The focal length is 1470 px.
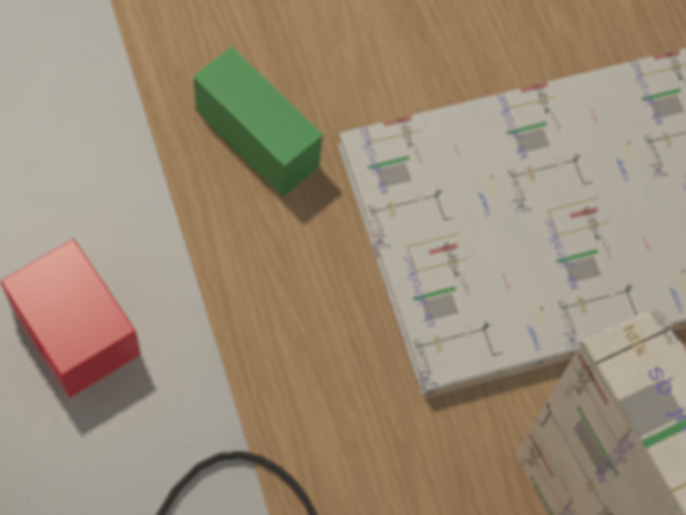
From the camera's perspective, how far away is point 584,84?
34.33 inches

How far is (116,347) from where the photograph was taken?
30.46 inches

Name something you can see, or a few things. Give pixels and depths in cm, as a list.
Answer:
- block (256,122): 82.1 cm

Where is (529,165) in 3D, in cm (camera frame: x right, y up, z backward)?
(10.7, 5.3, -84.8)

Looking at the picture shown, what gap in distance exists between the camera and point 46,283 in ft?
2.557

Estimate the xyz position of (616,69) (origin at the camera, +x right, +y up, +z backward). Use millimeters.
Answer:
(162, 112, -877)

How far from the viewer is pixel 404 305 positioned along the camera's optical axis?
810 mm

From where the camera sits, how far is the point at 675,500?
607 millimetres

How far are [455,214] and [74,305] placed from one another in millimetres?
220

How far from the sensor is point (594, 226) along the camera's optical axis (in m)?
0.835

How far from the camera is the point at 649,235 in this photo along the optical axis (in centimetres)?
83.5

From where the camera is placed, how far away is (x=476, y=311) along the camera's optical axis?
2.660ft
